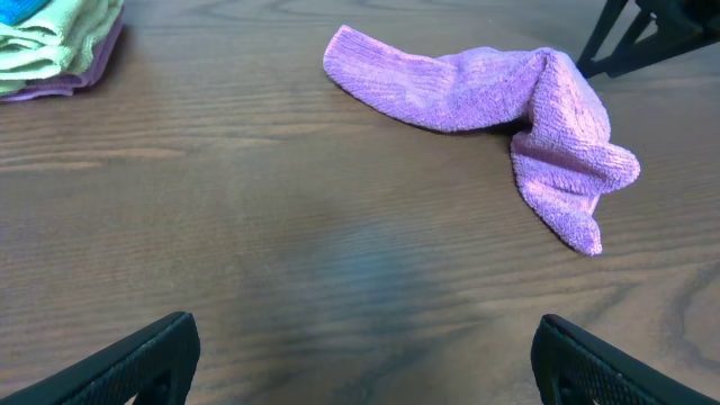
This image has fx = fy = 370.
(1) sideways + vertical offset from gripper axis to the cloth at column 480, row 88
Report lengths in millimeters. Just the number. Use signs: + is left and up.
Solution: (-99, 24)
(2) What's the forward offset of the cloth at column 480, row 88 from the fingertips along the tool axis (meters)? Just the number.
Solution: 0.246
